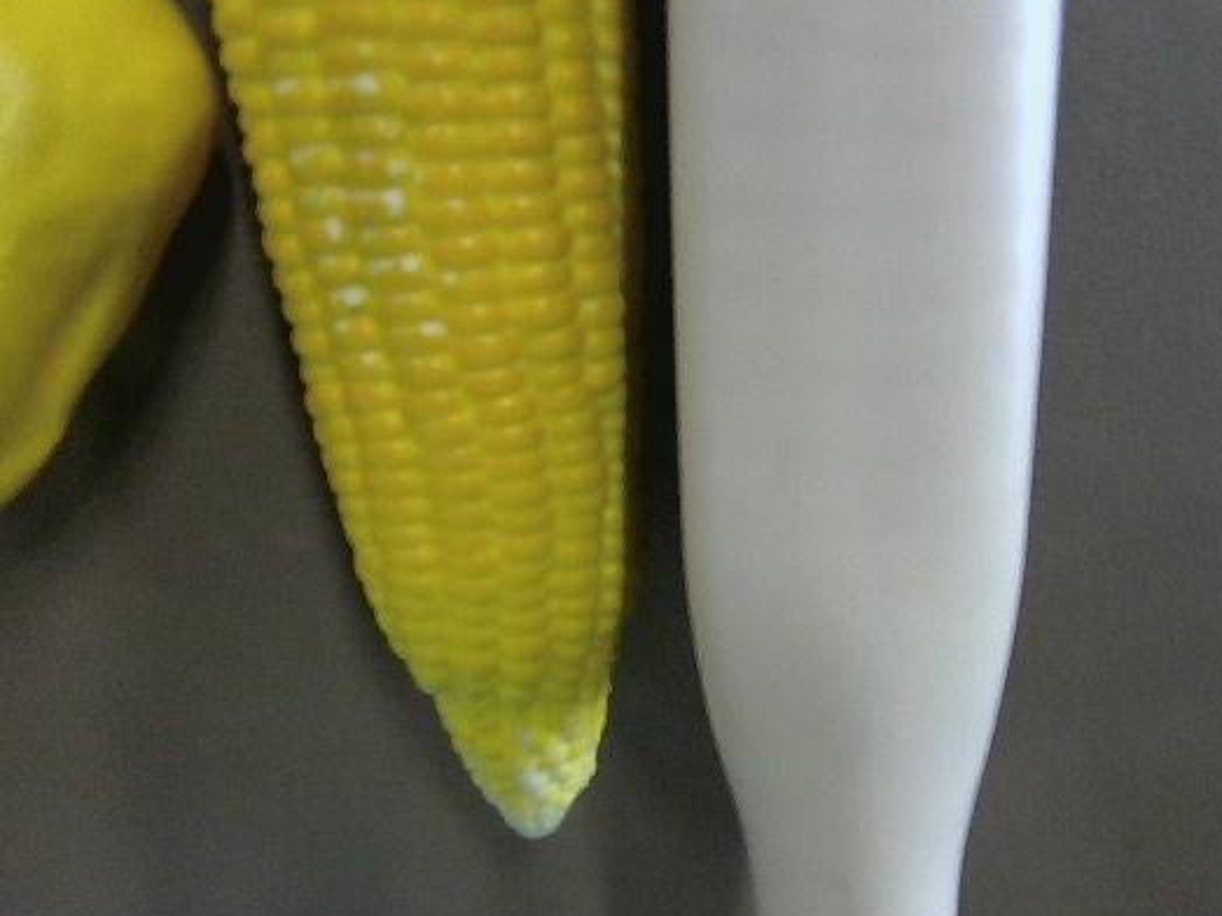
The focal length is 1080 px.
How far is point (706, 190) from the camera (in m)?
0.11
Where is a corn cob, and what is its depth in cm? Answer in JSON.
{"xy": [428, 80], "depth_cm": 12.0}
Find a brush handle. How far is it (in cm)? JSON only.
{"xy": [865, 75], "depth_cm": 10.3}
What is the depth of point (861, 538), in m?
0.11
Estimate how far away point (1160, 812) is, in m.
0.21
